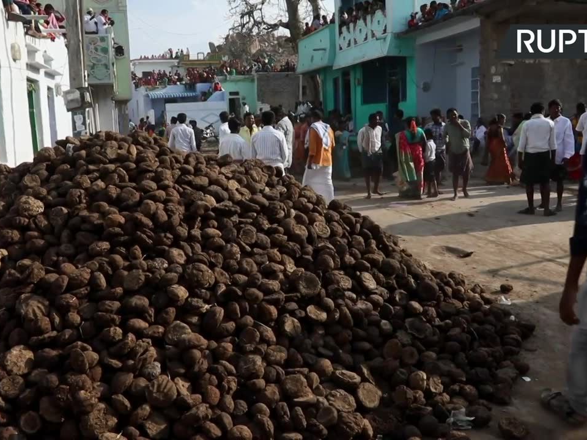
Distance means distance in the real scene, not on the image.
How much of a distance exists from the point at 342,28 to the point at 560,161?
13.4 m

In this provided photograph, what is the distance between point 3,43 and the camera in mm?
10738

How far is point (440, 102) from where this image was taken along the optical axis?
1761cm

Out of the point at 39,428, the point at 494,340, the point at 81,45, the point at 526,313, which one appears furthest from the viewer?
the point at 81,45

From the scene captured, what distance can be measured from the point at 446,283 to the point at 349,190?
8154 mm

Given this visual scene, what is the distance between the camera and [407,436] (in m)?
3.28

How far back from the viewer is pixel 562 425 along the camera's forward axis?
3.41 metres

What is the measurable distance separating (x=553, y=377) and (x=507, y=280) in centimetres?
207

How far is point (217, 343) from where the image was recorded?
3.44m

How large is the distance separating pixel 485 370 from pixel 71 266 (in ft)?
8.70

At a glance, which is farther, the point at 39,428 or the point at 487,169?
the point at 487,169

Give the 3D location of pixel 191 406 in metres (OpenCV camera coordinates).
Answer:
(-0.52, 0.96, 3.06)

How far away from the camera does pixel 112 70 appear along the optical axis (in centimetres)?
1903

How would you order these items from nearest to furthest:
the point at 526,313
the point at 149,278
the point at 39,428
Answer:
the point at 39,428
the point at 149,278
the point at 526,313

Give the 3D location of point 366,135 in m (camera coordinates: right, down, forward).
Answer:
(1.37, -1.58, 11.35)

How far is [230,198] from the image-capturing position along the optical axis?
14.5 feet

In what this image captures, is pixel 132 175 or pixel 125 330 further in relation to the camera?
pixel 132 175

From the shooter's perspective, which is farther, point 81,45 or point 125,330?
point 81,45

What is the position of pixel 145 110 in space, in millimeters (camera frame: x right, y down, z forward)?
(-8605, -6392, 34570)

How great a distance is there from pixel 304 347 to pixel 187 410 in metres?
0.85

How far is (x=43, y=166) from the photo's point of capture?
4505 millimetres

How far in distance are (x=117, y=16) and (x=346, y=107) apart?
32.0ft

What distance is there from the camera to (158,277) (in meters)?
3.56
